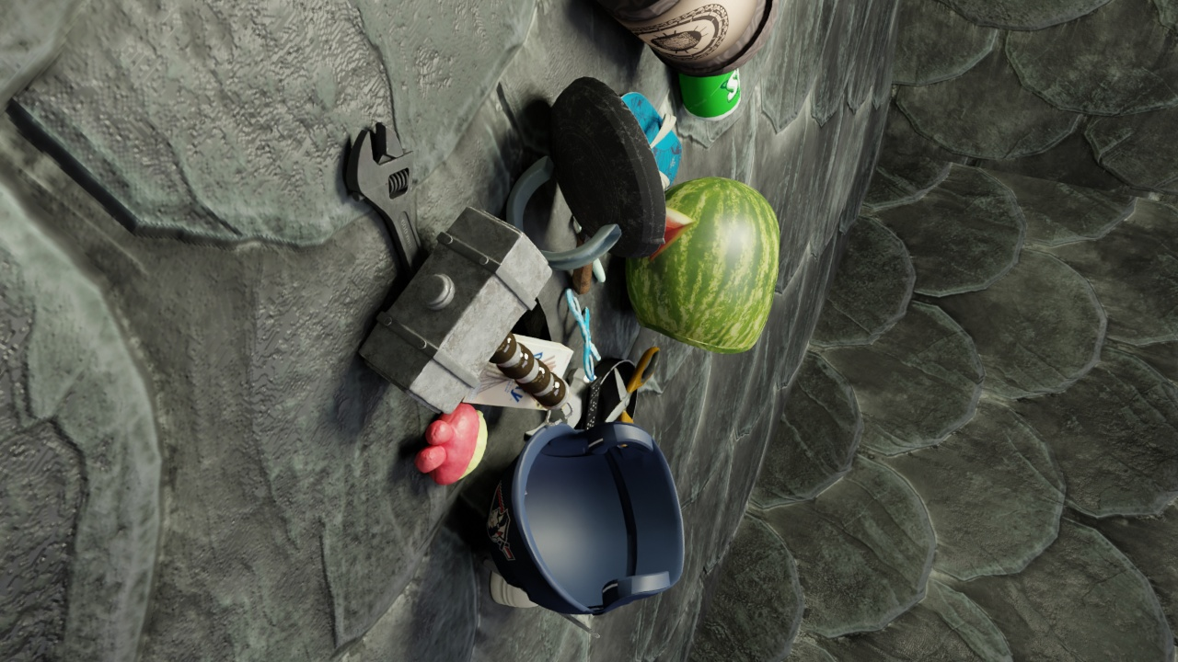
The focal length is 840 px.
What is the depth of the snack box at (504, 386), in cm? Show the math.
Edge pixels: (464, 401), (573, 352)
Physical size parallel to the image plane ~ 13.6 cm
Apparent size = sqrt((573 - 464)**2 + (401 - 352)**2) = 120 px
Depth = focal length * physical size / apparent size = 840 * 13.6 / 120 = 95.2 cm
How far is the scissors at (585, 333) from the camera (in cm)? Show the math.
Edge pixels: (569, 288), (593, 381)
Physical size parallel to the image plane ~ 12.9 cm
Apparent size = sqrt((593 - 569)**2 + (381 - 288)**2) = 96 px
Depth = focal length * physical size / apparent size = 840 * 12.9 / 96 = 112.9 cm
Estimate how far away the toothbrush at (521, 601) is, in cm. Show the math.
Edge pixels: (488, 577), (593, 635)
Physical size parallel to the image plane ~ 15.4 cm
Apparent size = sqrt((593 - 488)**2 + (635 - 577)**2) = 120 px
Depth = focal length * physical size / apparent size = 840 * 15.4 / 120 = 107.8 cm
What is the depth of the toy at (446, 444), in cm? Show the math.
Edge pixels: (480, 411), (433, 480)
Physical size parallel to the image plane ~ 9.0 cm
Apparent size = sqrt((480 - 433)**2 + (480 - 411)**2) = 83 px
Depth = focal length * physical size / apparent size = 840 * 9.0 / 83 = 91.1 cm
